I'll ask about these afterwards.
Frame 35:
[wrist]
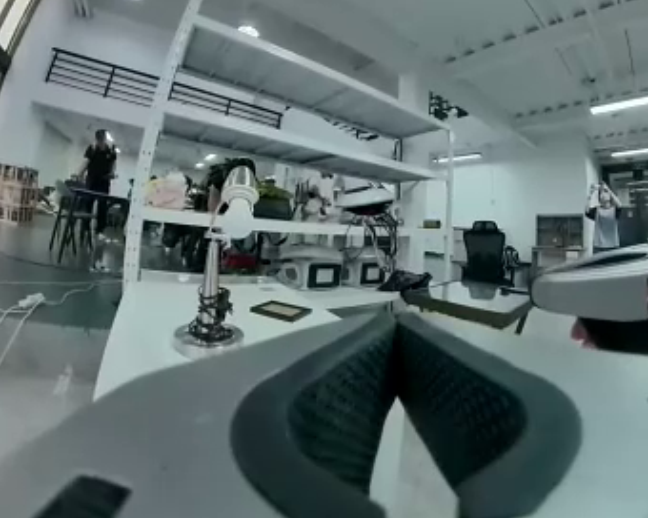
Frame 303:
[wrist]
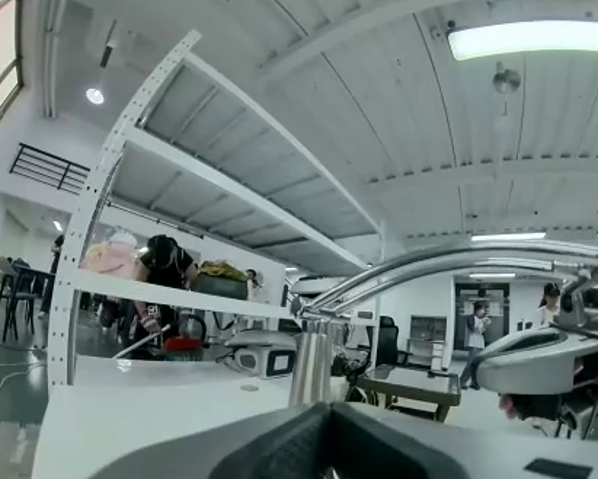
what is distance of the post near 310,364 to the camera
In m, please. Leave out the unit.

0.12

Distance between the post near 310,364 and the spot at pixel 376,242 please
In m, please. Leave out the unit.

4.82

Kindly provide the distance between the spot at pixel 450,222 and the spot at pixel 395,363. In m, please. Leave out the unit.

2.53

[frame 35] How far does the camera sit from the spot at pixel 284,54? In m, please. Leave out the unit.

1.14

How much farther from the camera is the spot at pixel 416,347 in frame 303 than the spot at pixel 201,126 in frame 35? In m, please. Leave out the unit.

2.91

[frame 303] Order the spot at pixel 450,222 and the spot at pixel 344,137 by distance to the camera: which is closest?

spot at pixel 344,137

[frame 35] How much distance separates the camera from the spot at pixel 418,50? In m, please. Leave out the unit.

2.20

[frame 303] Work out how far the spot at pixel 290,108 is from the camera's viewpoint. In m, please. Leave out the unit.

1.96

